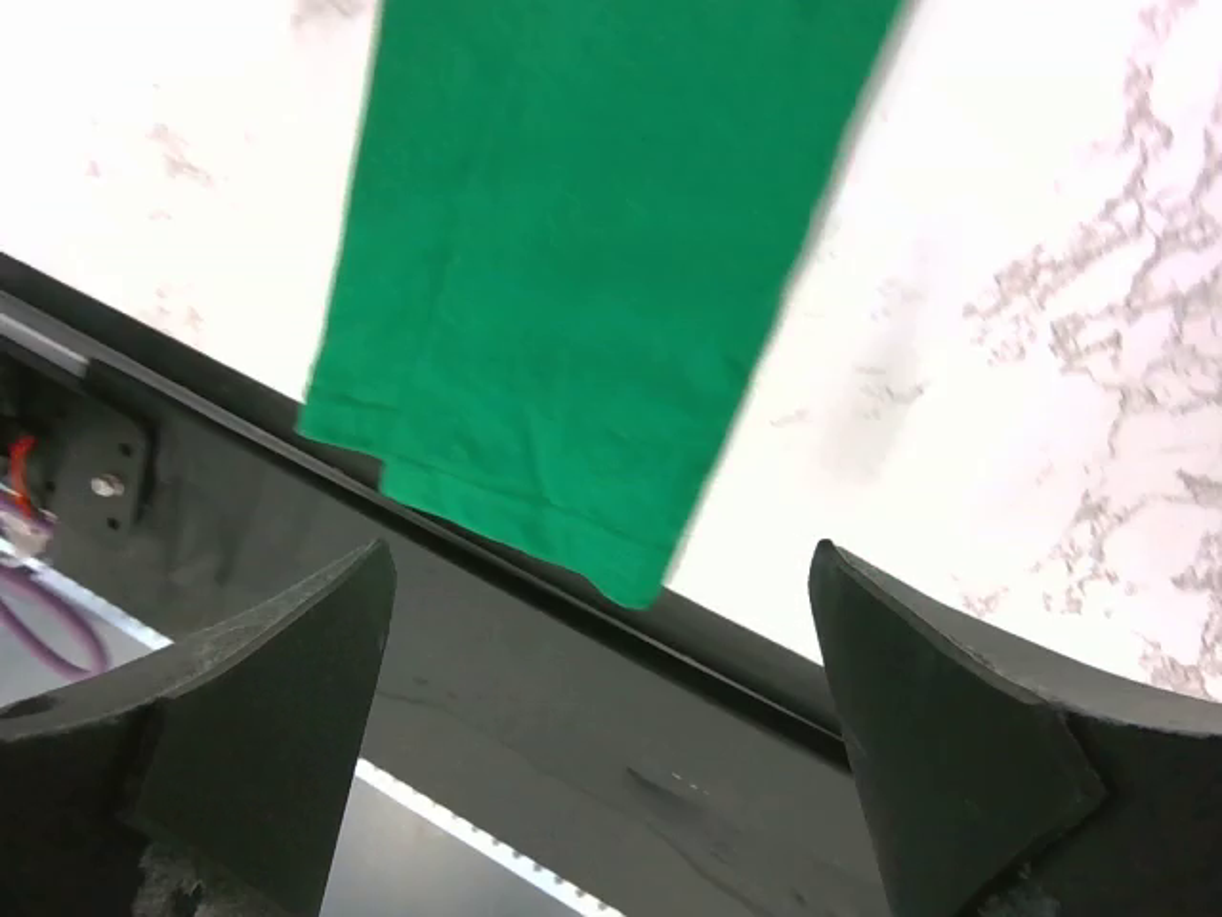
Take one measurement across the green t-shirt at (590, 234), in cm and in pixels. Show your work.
Actual size ≈ 16.5 cm
Edges: (360, 143), (777, 309)
Size in pixels = sqrt((777 - 360)^2 + (309 - 143)^2) = 449 px
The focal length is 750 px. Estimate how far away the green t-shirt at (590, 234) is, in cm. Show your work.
Depth = focal length * actual size / size in pixels = 750 * 16.5 / 449 = 27.6 cm
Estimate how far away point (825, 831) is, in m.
0.29
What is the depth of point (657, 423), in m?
0.27
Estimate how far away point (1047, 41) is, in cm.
21.2
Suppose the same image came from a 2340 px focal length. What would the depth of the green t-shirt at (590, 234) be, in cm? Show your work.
Depth = focal length * actual size / size in pixels = 2340 * 16.5 / 449 = 86.0 cm
